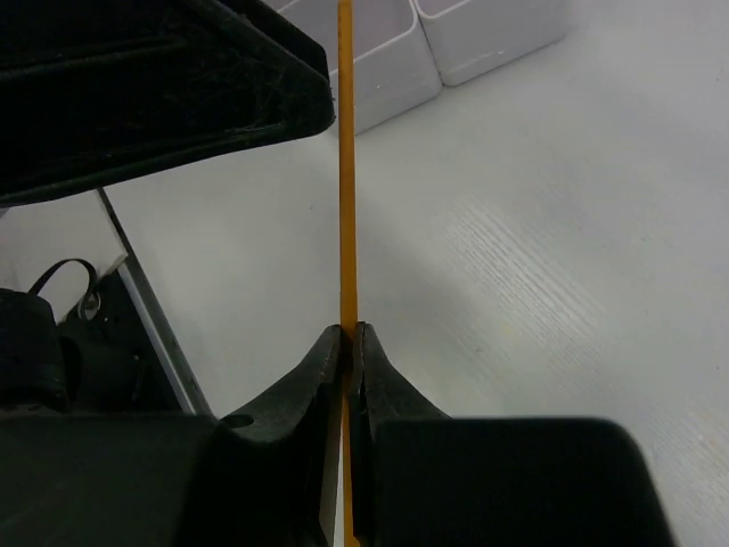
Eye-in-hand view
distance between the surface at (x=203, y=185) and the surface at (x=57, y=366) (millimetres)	190
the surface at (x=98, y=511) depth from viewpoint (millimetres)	30
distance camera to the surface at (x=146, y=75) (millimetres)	100
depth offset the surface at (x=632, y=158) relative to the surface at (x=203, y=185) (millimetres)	-130
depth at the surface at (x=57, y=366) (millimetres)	285
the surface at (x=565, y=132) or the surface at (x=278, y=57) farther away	surface at (x=565, y=132)
